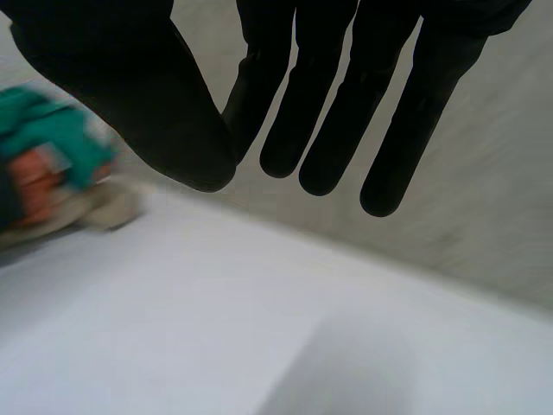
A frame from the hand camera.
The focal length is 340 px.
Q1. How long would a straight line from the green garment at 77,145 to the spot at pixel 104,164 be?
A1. 5.0 cm

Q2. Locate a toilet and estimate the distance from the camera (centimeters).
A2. Can't see any toilet

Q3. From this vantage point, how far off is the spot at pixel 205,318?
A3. 37.7 cm

